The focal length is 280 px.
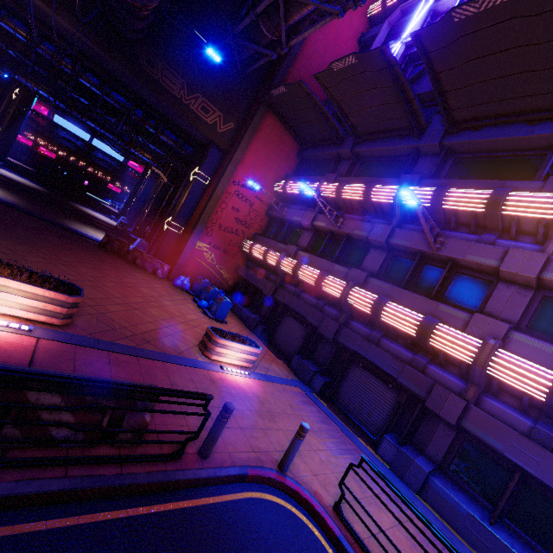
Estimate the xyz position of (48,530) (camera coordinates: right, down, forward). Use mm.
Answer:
(-2612, 2919, 3172)

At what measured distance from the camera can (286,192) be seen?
1820 cm

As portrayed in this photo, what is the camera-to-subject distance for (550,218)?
309 inches

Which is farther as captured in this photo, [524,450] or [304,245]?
[304,245]

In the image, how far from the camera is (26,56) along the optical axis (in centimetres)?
1569

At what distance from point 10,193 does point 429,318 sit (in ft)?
80.7

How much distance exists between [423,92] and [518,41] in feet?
19.9

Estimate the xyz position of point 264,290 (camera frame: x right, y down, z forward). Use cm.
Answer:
(-68, 84, 1622)

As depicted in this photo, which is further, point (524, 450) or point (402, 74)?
point (402, 74)

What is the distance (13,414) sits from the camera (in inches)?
140

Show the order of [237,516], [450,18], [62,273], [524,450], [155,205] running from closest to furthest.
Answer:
[237,516] < [524,450] < [450,18] < [62,273] < [155,205]

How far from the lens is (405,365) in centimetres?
938

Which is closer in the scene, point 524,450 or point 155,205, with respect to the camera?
point 524,450

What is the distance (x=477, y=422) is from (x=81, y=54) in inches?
971

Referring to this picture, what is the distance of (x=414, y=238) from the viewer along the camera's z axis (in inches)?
428

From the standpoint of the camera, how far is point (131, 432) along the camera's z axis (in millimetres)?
4152

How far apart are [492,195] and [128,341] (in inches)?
469

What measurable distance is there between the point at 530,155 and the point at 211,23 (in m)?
18.0

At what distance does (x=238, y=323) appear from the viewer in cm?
1614

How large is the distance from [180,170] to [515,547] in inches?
1039

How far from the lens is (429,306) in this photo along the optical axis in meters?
9.53

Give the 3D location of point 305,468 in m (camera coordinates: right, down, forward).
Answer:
(0.67, 4.42, 6.36)

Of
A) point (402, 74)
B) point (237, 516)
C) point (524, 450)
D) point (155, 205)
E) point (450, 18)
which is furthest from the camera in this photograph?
point (155, 205)
